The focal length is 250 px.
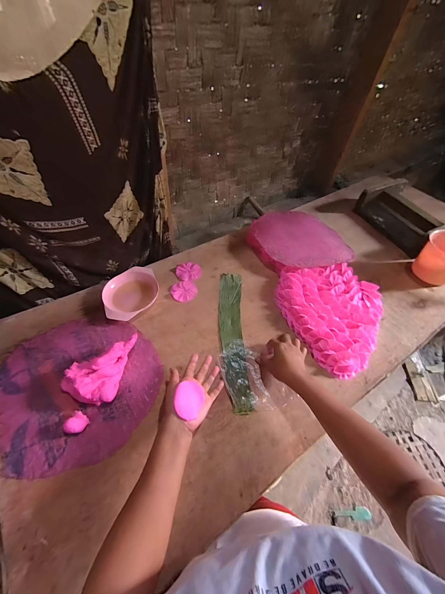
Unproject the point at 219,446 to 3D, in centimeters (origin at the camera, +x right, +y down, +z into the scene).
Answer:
(-0.6, 29.4, 48.9)

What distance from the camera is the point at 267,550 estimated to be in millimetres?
266

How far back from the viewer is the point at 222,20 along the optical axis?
617 millimetres

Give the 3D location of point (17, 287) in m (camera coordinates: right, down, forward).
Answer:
(-0.507, -0.024, 0.617)

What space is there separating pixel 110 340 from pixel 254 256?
0.516m

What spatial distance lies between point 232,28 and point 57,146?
0.549 meters

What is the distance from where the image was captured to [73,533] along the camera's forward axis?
15.46 inches

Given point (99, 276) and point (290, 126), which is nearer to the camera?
point (99, 276)

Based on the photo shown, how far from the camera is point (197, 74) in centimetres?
67.6

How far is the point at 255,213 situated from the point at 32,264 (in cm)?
88.0

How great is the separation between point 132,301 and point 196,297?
0.587ft

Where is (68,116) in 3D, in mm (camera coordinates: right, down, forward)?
(-295, -344, 475)

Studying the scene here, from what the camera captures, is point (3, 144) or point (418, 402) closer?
point (3, 144)

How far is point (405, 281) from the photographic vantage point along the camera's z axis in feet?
2.699

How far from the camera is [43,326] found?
0.627 meters

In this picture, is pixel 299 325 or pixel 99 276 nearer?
pixel 299 325

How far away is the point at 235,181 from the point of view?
3.314ft

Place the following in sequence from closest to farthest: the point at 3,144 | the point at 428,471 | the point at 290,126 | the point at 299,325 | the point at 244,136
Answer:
the point at 3,144
the point at 299,325
the point at 244,136
the point at 290,126
the point at 428,471

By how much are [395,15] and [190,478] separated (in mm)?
1395

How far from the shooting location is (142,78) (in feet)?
1.649

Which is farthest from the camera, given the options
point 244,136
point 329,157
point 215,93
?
point 329,157

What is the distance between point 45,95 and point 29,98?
2.7 centimetres

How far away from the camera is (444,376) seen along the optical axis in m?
1.625
